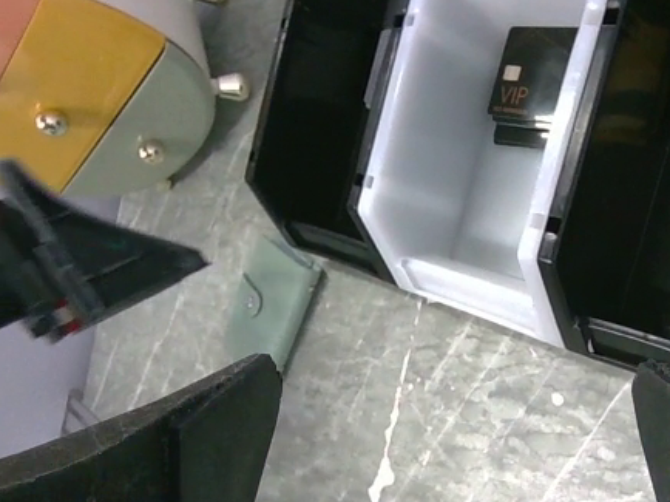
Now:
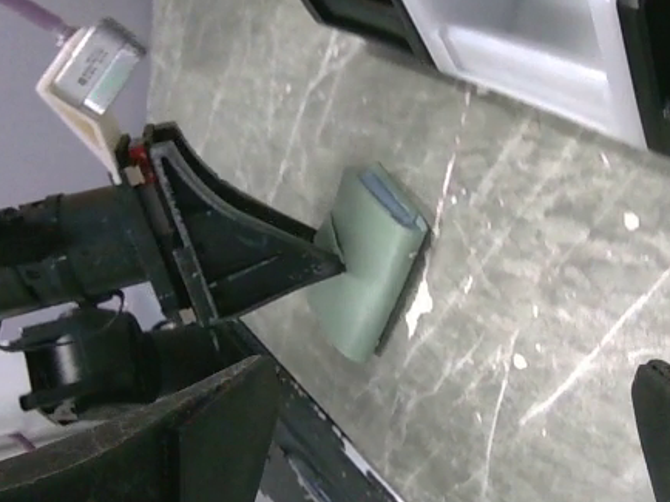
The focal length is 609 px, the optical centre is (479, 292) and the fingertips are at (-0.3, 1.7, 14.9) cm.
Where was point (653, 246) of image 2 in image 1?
[576, 417]
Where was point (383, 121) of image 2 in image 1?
[345, 322]
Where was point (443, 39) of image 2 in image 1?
[405, 267]
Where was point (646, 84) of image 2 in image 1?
[560, 307]
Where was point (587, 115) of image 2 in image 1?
[517, 323]
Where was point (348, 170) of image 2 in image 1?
[313, 363]
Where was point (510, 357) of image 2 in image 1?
out of view
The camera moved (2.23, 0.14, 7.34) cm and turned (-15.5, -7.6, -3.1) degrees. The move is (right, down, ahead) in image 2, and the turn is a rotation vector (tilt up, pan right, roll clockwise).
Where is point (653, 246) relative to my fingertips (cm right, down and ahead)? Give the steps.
Same point in image 1: (576, 417)
Lens distortion: small
Corrected for the turn = (576, 417) rotated by (15.5, 7.6, 3.1) degrees = (656, 259)
Shift in y = 259 - 246 = 13 px
Pixels from centre = 259 - 292 = -33 px
Depth = (focal length · move down - pixels from centre · move ahead) / shift = (609 · 0.14 - (-33) · 7.34) / 13 = (85.26 - (-242.22)) / 13 = 327.48 / 13 = 25.2 cm
Right of the camera = (x - centre x) · depth / focal length = (653 - 479) · 25.2 / 609 = 7.2 cm
Down from the camera = (y - centre y) · depth / focal length = (246 - 292) · 25.2 / 609 = -1.9 cm
From the fingertips = (right, down, depth) - fingertips = (7.2, -1.9, 25.2) - (-0.3, 1.7, 14.9) = (7.5, -3.6, 10.3) cm
Between the fingers? no
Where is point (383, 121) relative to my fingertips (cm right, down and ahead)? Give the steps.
Same point in image 1: (345, 322)
Lens distortion: small
Corrected for the turn = (345, 322) rotated by (15.5, 7.6, 3.1) degrees = (429, 151)
Shift in x = 429 - 383 = 46 px
Pixels from centre = 429 - 479 = -50 px
Depth = (focal length · move right - pixels from centre · move ahead) / shift = (609 · 2.23 - (-50) · 7.34) / 46 = (1358.07 - (-367)) / 46 = 1725.07 / 46 = 37.5 cm
Right of the camera = (x - centre x) · depth / focal length = (383 - 479) · 37.5 / 609 = -5.9 cm
Down from the camera = (y - centre y) · depth / focal length = (121 - 292) · 37.5 / 609 = -10.5 cm
From the fingertips = (right, down, depth) - fingertips = (-5.9, -10.5, 37.5) - (-0.3, 1.7, 14.9) = (-5.6, -12.2, 22.6) cm
Between the fingers? no
